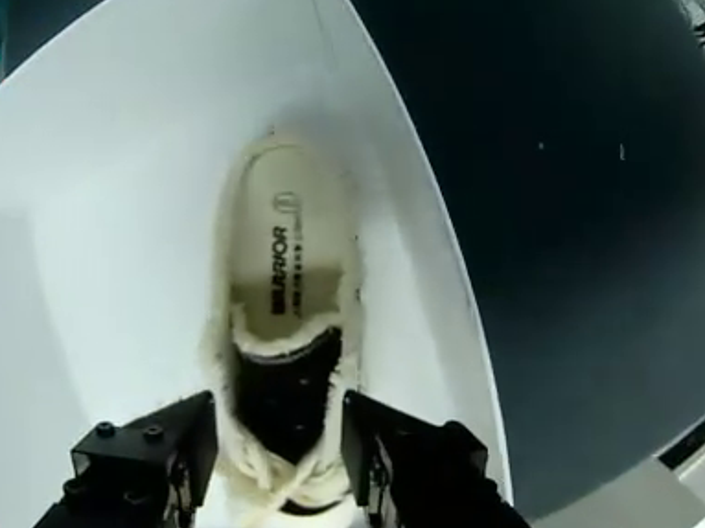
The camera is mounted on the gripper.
farther from lens, the point at [161, 357] or the shoe at [286, 267] = the point at [161, 357]
the point at [0, 486] distance from lens = 5.8 inches
camera depth of the point at [232, 280] = 8.7 inches
the point at [258, 490] depth value = 6.9 inches
straight-line distance the point at [232, 280] to the shoe at [286, 267] = 1.3 inches
